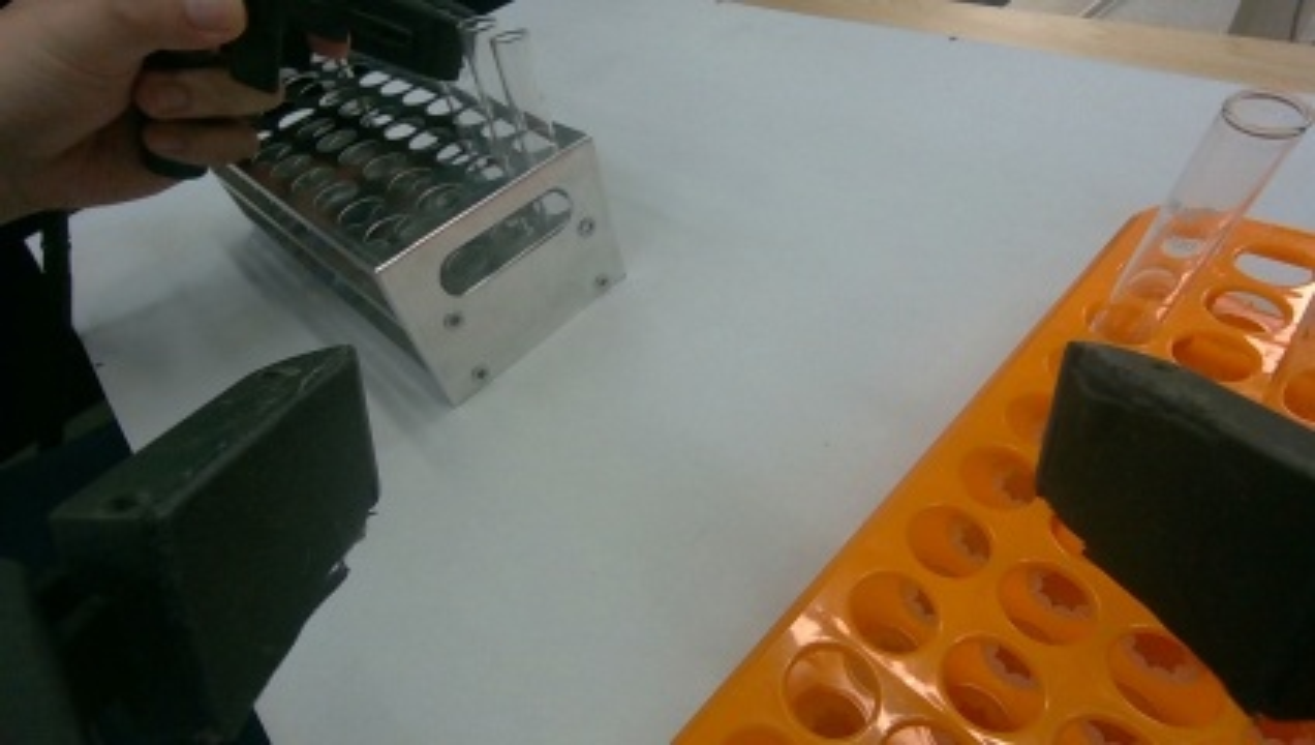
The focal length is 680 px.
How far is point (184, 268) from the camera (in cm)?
40.0
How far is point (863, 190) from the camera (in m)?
0.334
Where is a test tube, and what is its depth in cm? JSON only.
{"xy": [1263, 122], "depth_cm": 13.4}
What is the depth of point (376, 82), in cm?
34.6
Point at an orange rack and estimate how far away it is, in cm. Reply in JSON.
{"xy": [959, 637], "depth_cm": 14.0}
